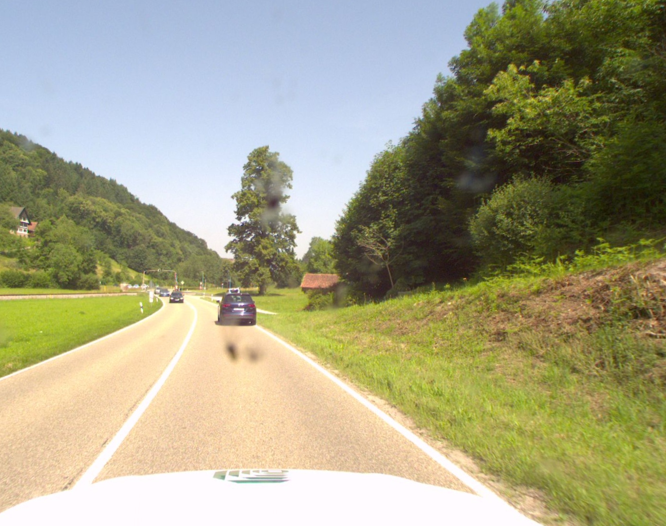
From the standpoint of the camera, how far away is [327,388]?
24.7 feet

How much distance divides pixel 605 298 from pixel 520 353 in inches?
67.1

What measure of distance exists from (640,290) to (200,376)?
24.3 ft

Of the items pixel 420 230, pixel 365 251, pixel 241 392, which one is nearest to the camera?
pixel 241 392

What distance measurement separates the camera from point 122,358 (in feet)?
34.3

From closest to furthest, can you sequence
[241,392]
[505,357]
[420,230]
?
[241,392] → [505,357] → [420,230]

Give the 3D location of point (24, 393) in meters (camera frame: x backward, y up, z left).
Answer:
(-6.44, -2.02, 4.86)

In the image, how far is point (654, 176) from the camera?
1457cm

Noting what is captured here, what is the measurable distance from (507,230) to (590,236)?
9.46 ft

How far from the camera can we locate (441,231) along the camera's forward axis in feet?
93.1

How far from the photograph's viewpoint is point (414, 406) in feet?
20.9

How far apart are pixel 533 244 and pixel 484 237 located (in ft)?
9.06

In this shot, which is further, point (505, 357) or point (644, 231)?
point (644, 231)

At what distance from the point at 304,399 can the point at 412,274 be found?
71.2 feet

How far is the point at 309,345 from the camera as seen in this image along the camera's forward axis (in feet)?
43.2

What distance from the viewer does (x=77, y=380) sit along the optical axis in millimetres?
7478

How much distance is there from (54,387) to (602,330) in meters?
8.66

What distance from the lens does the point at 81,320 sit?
1280 inches

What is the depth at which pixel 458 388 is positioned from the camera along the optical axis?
699 centimetres

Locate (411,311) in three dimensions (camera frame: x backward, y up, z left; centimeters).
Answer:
(-1377, -139, -206)

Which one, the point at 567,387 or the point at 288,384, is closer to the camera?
the point at 567,387

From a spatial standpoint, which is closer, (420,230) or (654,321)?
(654,321)

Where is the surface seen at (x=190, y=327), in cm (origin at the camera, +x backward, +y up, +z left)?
(-2089, -299, 680)
